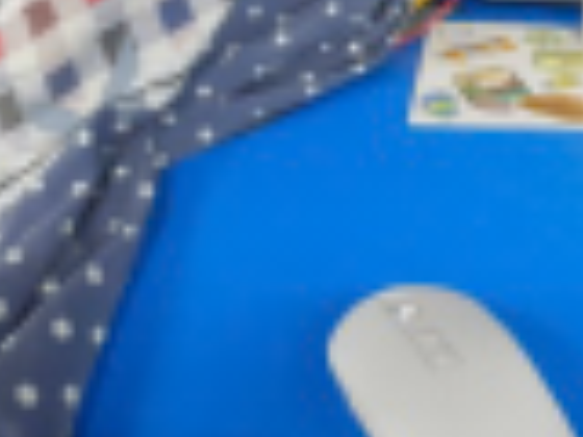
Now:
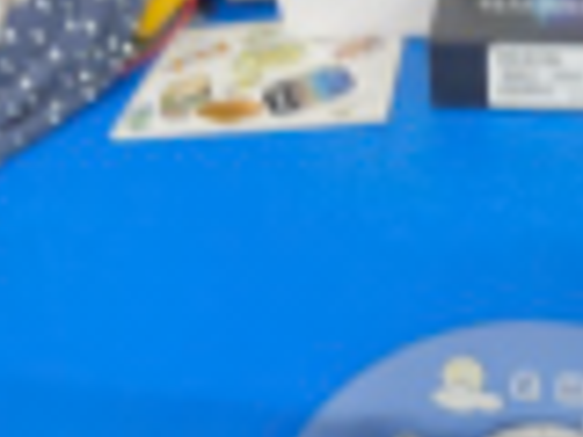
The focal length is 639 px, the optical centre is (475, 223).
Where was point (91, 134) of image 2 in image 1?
[367, 115]
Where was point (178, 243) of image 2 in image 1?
out of view
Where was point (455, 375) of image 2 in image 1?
out of view
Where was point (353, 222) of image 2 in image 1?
out of view
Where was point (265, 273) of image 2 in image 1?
out of view
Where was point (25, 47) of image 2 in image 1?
out of view
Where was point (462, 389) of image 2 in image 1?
out of view
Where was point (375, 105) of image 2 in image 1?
out of view
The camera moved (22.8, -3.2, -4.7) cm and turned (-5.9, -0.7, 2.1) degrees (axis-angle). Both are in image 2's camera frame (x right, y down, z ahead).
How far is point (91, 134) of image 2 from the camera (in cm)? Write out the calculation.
Match in image 1: (367, 115)
Lens distortion: too large to triangulate
Depth by eye ~ 41.3 cm
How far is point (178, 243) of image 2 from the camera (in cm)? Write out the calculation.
Match in image 1: out of view, so can't triangulate
Depth by eye ~ 33.6 cm
